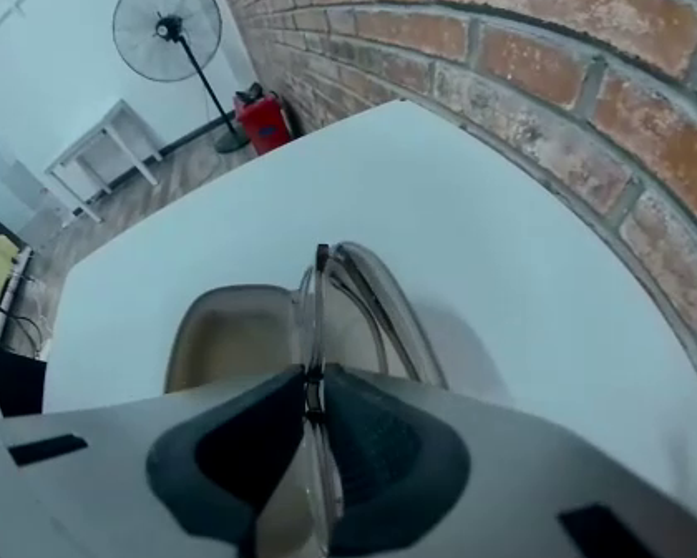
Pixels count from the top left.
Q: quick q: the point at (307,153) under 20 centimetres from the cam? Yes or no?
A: No.
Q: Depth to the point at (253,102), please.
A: The camera is 0.911 metres from the point at (253,102).
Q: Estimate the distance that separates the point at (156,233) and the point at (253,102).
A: About 1.004 metres, straight-line.
